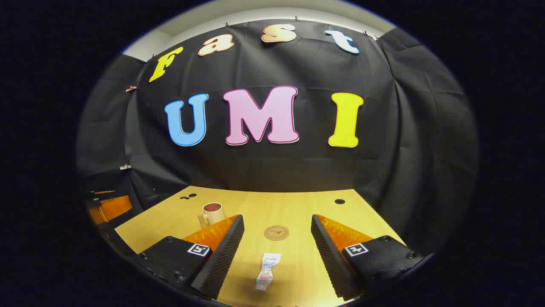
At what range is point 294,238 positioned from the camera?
368 millimetres

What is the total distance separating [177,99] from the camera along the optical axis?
60.3 centimetres

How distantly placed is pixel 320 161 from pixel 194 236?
2.139 feet

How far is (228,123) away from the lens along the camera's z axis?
64.3 cm

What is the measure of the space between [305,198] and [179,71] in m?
1.16

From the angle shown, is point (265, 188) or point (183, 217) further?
point (265, 188)

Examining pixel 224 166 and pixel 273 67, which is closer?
pixel 273 67

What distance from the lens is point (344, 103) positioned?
0.55 m

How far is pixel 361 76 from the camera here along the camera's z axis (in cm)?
49.0

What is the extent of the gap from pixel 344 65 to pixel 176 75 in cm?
99.1

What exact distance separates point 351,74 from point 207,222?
3.218 ft

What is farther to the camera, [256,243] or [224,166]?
[224,166]

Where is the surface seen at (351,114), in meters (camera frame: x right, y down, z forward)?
(0.379, -0.233, 0.559)

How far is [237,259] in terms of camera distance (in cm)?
27.8

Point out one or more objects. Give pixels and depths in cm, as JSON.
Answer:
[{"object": "cup", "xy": [212, 213], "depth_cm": 39.0}]

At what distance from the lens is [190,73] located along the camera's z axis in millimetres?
551

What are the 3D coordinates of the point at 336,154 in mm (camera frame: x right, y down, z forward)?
(315, -14, 637)

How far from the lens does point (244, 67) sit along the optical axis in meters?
0.55
